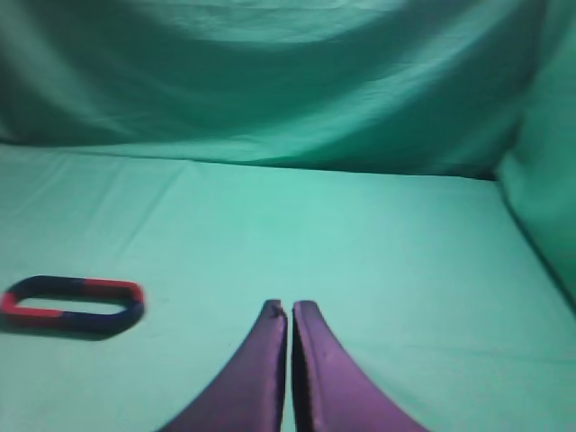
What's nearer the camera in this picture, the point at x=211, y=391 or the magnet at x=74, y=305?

the point at x=211, y=391

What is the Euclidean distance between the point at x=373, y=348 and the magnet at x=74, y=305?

312mm

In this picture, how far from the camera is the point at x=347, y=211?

603mm

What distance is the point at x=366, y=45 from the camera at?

597mm

